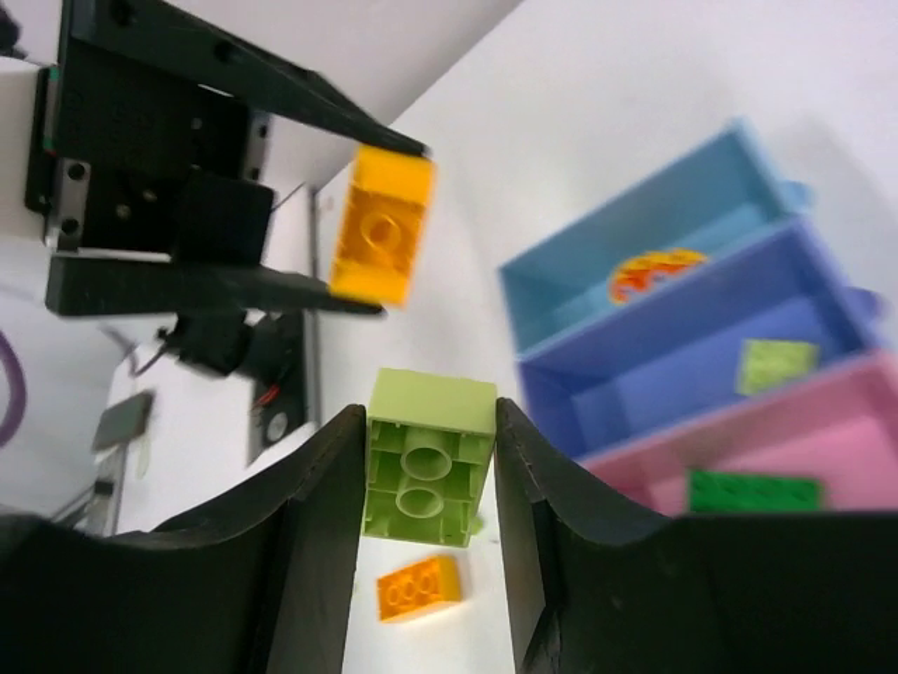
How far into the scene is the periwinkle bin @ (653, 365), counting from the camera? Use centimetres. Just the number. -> 35.4
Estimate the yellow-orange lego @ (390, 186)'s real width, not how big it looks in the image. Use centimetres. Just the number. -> 3.0
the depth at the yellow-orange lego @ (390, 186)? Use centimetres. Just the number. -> 21.4
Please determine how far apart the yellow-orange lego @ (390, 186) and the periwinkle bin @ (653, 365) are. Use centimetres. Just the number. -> 22.0
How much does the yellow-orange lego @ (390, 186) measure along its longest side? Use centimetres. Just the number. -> 5.9
